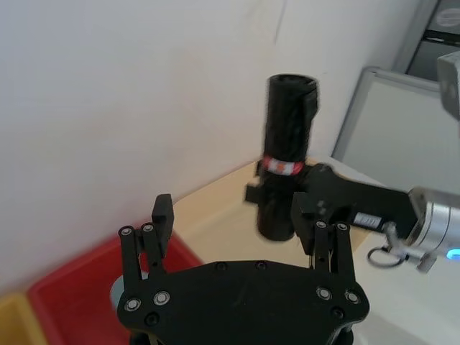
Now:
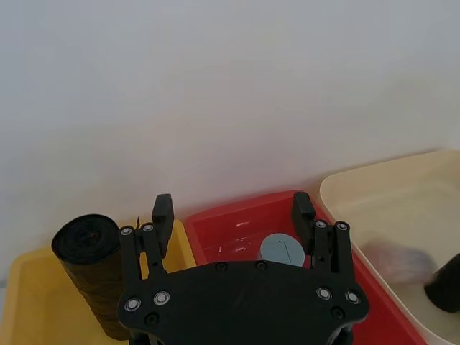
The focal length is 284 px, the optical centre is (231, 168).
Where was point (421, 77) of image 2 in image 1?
[228, 107]
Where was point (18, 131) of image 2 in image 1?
out of view
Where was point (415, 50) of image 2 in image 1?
[213, 88]
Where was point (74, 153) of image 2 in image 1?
out of view
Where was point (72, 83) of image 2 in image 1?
out of view
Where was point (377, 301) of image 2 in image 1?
hidden
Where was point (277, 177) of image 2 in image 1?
[122, 220]
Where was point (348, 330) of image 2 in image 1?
on the gripper
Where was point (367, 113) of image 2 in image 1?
[192, 144]
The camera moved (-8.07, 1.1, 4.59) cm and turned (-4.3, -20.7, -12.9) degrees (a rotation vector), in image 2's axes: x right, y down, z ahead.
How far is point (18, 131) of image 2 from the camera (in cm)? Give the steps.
Match in image 1: out of view, so can't triangulate
Estimated depth ~ 24.1 cm
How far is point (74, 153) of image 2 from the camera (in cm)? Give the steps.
Match in image 1: out of view, so can't triangulate
Estimated depth ~ 27.2 cm
